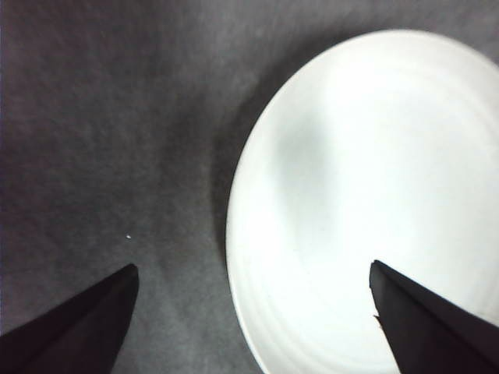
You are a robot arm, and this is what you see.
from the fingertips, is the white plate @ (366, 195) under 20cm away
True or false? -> true
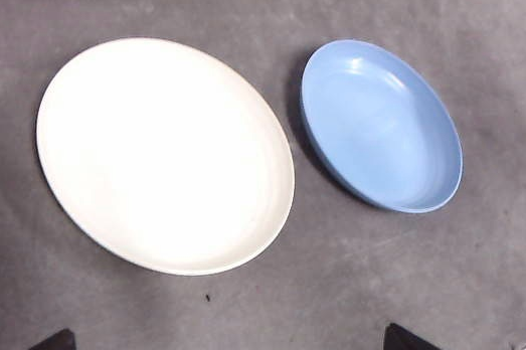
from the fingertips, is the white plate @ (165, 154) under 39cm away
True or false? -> true
